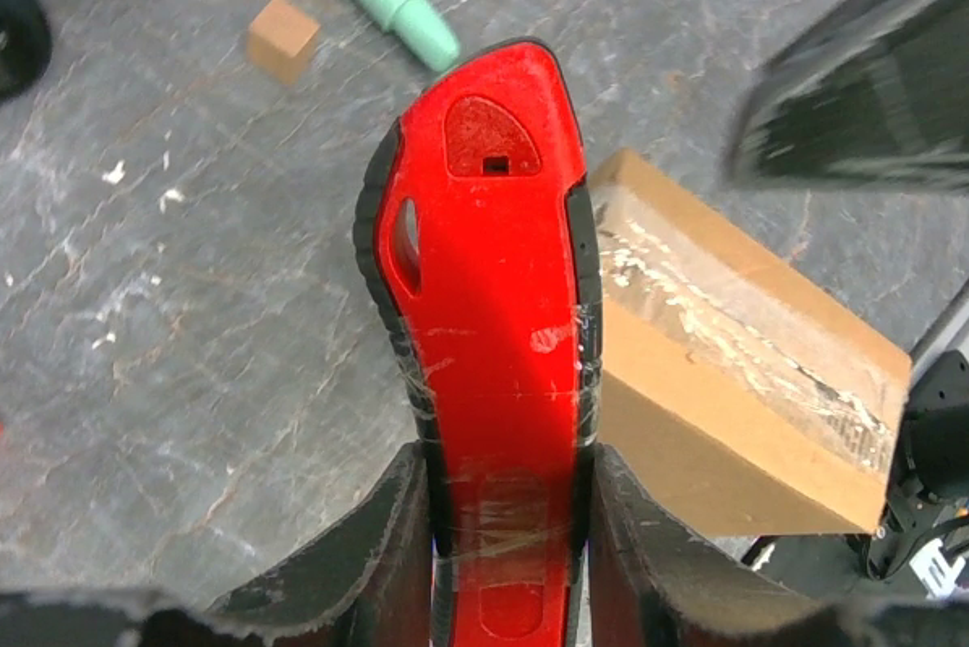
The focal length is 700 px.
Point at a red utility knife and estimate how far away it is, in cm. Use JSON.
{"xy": [475, 240], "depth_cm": 11.0}
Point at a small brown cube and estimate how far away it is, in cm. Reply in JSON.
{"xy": [281, 41], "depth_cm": 33.5}
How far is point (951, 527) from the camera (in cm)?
49.4
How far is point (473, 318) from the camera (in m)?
0.116
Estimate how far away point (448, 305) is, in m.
0.115
